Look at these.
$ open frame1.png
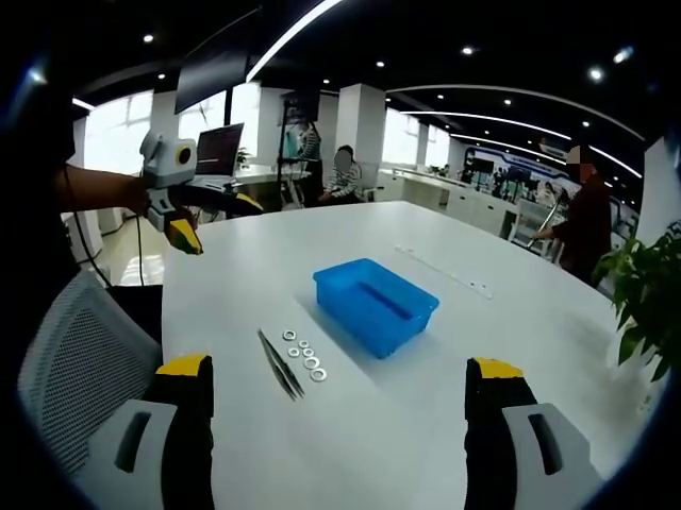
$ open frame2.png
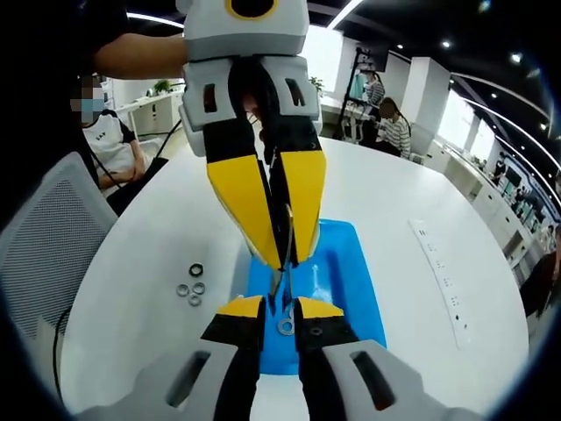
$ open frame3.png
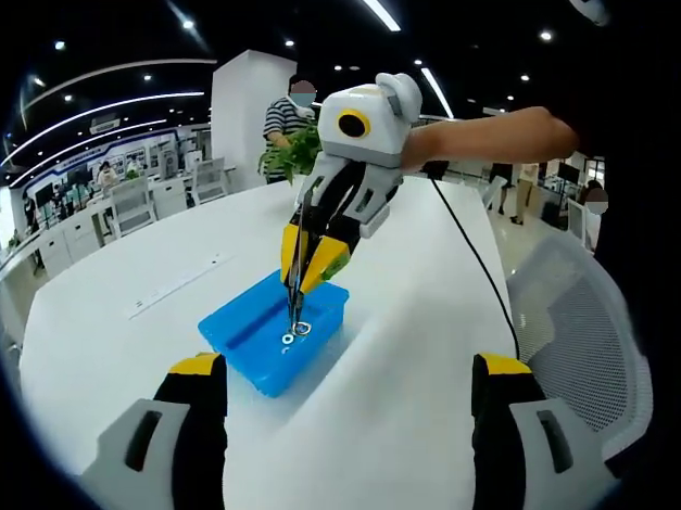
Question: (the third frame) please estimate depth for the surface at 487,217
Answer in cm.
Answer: 82.8 cm

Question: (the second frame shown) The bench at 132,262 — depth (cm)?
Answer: 18.7 cm

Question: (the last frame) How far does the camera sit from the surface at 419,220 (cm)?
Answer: 73.3 cm

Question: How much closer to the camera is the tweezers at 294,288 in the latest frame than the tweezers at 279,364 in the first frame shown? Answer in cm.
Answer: 7.4 cm

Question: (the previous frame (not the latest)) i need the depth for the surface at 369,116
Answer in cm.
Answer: 176.3 cm

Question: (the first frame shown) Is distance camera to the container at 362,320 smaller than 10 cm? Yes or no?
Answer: no

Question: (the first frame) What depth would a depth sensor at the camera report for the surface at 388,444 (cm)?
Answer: 16.4 cm

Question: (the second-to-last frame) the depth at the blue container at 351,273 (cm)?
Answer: 20.0 cm

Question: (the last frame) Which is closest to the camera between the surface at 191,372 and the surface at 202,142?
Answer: the surface at 191,372

